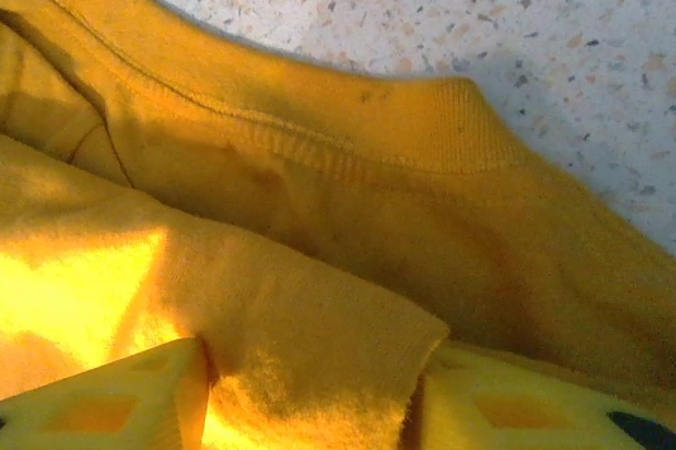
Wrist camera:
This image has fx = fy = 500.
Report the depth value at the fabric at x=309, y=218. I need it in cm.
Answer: 11.9 centimeters
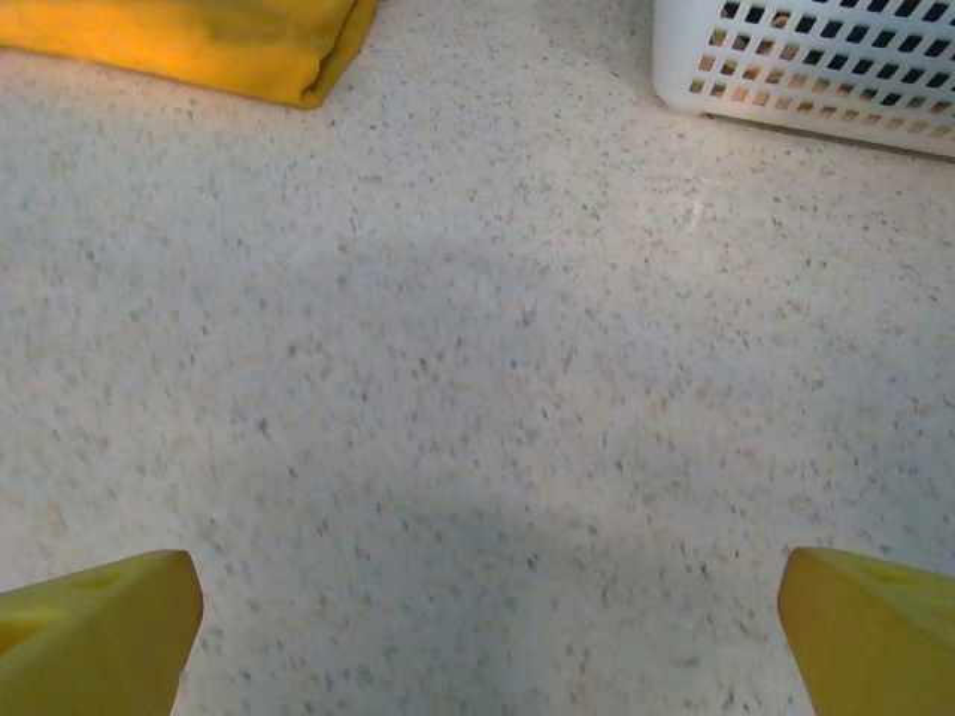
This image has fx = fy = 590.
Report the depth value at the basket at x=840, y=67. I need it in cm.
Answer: 25.5 centimeters
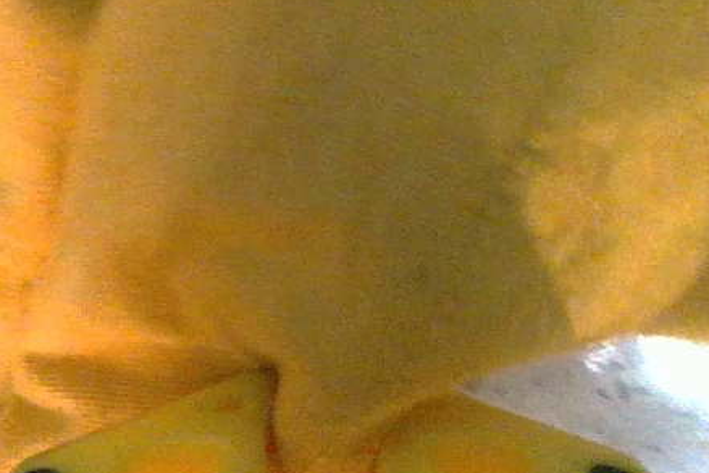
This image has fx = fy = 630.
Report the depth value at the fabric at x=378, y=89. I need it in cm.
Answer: 8.5 centimeters
